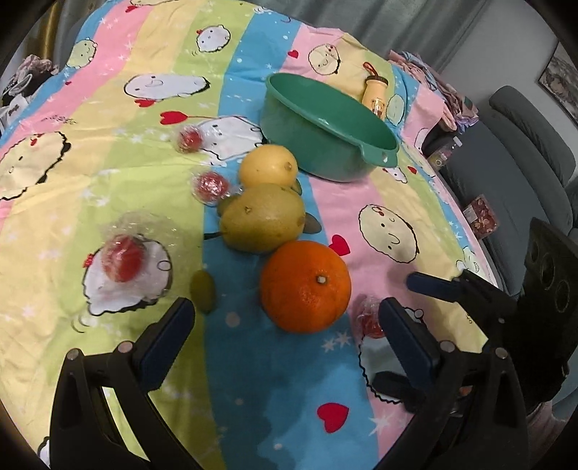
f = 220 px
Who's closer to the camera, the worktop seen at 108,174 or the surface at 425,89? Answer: the worktop seen at 108,174
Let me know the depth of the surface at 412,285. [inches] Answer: 6.7 inches
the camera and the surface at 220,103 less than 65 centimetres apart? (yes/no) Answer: yes
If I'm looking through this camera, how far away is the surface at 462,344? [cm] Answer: 20.9 centimetres
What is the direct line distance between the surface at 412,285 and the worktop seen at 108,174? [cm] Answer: 30.6 centimetres
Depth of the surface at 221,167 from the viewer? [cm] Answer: 21.7 centimetres
